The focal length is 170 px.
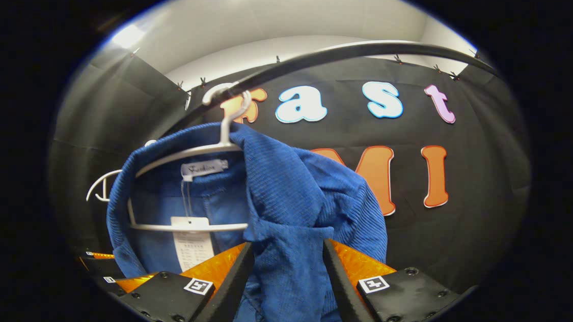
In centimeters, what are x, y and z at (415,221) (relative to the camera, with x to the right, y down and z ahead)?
(57.5, 28.7, 51.4)

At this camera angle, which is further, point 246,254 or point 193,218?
point 193,218

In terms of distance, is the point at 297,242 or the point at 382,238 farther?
the point at 382,238

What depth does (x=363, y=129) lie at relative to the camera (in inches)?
26.45

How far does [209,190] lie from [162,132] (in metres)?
0.951

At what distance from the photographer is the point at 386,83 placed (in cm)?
70.0

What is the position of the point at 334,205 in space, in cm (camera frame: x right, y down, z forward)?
(6.0, 6.2, 18.8)

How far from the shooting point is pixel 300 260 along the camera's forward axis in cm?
13.8

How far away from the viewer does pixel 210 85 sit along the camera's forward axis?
967 millimetres

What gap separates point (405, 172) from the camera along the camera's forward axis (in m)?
0.579

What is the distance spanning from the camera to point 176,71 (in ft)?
4.364

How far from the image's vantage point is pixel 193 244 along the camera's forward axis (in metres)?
0.148

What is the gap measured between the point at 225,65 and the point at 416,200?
1.616 metres

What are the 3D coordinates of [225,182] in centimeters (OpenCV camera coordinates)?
(-6.7, 2.6, 17.0)

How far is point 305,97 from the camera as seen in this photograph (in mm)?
788

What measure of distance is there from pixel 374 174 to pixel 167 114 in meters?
1.180

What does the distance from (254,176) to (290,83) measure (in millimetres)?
863

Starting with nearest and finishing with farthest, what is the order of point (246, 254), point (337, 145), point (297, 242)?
point (246, 254), point (297, 242), point (337, 145)

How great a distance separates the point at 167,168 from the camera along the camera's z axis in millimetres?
157

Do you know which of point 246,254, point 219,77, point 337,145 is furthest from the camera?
point 219,77

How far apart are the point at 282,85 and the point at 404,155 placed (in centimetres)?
75.2

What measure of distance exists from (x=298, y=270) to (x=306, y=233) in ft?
0.155
